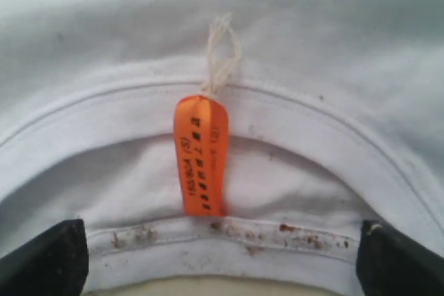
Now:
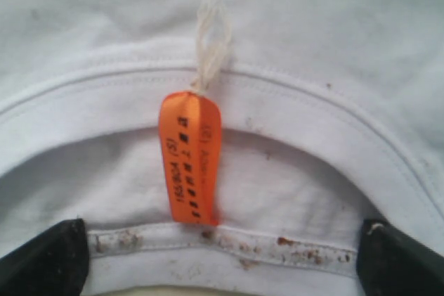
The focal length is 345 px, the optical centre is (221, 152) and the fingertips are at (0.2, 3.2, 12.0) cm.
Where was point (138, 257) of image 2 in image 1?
[153, 251]
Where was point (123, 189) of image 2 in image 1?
[138, 189]
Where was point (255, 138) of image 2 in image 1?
[257, 143]
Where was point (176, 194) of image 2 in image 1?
[188, 188]
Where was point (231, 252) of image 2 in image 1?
[238, 240]
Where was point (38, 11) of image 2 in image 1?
[62, 35]
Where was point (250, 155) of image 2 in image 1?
[254, 157]
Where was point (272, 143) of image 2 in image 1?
[272, 147]
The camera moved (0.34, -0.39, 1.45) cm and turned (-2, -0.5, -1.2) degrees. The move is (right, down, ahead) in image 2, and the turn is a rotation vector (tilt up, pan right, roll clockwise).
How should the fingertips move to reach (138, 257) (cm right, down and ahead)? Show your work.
Match in image 1: (153, 251)
Lens distortion: small
Without the rotation = (153, 251) rotated by (2, 0.5, 1.2) degrees = (155, 237)
Shift in y = 237 - 257 = -20 px
Pixels from centre = 237 - 152 = 85 px
Depth = (focal length * move down - pixels from centre * move ahead) / shift = (345 * (-0.39) - 85 * 1.45) / (-20) = (-134.55 - 123.25) / (-20) = -257.8 / (-20) = 12.9 cm
Right of the camera = (x - centre x) * depth / focal length = (138 - 221) * 12.9 / 345 = -3.1 cm
Down from the camera = (y - centre y) * depth / focal length = (257 - 152) * 12.9 / 345 = 3.9 cm
Offset = (right, down, depth) - fingertips = (-3.1, 3.9, 12.9) - (0.2, 3.2, 12.0) = (-3.3, 0.7, 0.9) cm
Would closing now pinch that exact spot? maybe
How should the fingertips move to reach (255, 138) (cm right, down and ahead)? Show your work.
Match in image 1: (257, 143)
Lens distortion: small
Without the rotation = (257, 143) rotated by (2, 0.5, 1.2) degrees = (260, 132)
Shift in y = 132 - 138 = -6 px, too small to triangulate
Depth ≈ 11.0 cm
Right of the camera = (x - centre x) * depth / focal length = (255 - 221) * 11.0 / 345 = 1.1 cm
Down from the camera = (y - centre y) * depth / focal length = (138 - 152) * 11.0 / 345 = -0.4 cm
Offset = (right, down, depth) - fingertips = (1.1, -0.4, 11.0) - (0.2, 3.2, 12.0) = (0.9, -3.6, -1.0) cm
Would closing now pinch that exact spot? no
